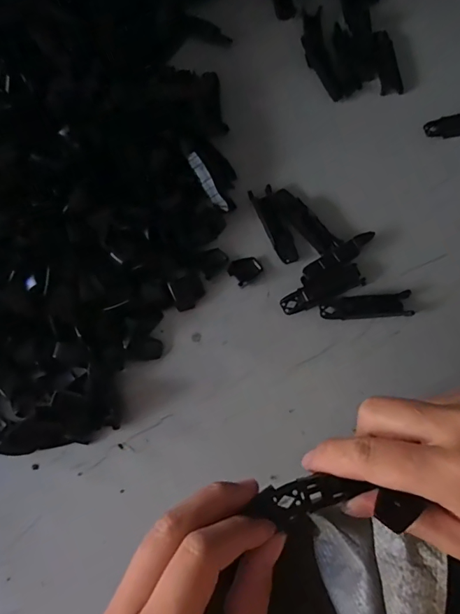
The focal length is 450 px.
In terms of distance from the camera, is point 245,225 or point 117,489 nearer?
point 117,489

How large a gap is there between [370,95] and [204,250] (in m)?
0.204

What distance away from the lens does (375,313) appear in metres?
0.318

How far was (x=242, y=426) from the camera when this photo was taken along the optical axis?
304 millimetres

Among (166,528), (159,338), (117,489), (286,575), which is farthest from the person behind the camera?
(286,575)

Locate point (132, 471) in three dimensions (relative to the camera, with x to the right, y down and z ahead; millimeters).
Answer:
(-64, 109, 296)

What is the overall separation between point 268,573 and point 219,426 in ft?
0.385

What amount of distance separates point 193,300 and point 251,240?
0.065 meters

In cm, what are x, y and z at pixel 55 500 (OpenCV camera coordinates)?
(-11.3, 12.5, 29.2)

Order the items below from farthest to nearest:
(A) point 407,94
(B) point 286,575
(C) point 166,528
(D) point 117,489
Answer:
(B) point 286,575
(A) point 407,94
(D) point 117,489
(C) point 166,528

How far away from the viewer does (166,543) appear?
181 mm

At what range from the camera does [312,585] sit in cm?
41.8

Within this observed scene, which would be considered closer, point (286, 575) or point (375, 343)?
point (375, 343)

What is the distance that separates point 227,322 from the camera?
0.323 meters

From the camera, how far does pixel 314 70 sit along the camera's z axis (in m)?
0.391

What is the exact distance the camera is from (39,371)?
311mm

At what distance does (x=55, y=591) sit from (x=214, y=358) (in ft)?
0.570

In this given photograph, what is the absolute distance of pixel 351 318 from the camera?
31.8 cm

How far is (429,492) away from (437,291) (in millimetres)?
193

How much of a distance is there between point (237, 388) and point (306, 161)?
0.631 feet

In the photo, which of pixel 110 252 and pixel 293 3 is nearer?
pixel 110 252

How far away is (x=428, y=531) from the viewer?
7.76 inches

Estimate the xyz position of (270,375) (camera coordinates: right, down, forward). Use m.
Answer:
(0.029, 0.048, 0.311)
